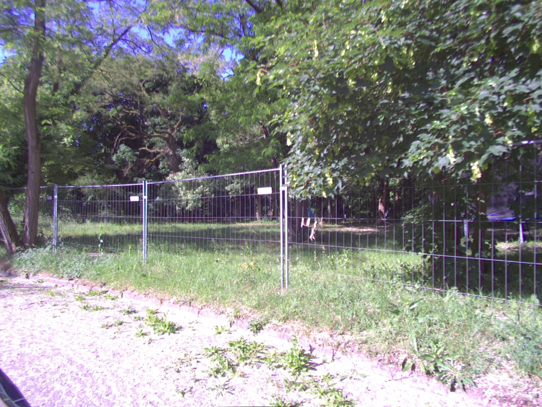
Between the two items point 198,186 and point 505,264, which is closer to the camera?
point 505,264

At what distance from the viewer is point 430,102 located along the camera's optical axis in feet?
9.81

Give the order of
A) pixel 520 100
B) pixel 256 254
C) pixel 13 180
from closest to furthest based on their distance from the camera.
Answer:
pixel 520 100 → pixel 256 254 → pixel 13 180

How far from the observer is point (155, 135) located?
29.4 m

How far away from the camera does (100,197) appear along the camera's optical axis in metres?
32.4

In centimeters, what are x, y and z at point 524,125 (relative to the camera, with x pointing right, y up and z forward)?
(222, 66, 304)

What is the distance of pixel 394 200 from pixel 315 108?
31.2 m

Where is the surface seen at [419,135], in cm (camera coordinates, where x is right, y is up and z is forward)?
(137, 61, 317)

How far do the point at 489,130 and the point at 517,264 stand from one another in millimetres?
4604

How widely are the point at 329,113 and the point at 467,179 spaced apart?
228 centimetres

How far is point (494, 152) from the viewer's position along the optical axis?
2.64 meters

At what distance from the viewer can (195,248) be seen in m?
10.0

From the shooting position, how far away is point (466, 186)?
15.5ft

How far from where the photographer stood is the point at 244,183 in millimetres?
26205

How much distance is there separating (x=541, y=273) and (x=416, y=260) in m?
2.48

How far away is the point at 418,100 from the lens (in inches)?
121

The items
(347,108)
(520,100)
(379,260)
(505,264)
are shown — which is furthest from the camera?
(379,260)

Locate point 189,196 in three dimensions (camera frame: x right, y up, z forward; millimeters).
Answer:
(-6450, 533, 26346)

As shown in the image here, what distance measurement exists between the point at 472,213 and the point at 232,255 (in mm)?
5676

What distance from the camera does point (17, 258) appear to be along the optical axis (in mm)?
8299

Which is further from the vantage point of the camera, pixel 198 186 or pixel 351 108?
pixel 198 186

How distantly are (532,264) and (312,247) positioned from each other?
19.9 feet

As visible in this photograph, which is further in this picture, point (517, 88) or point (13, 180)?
point (13, 180)
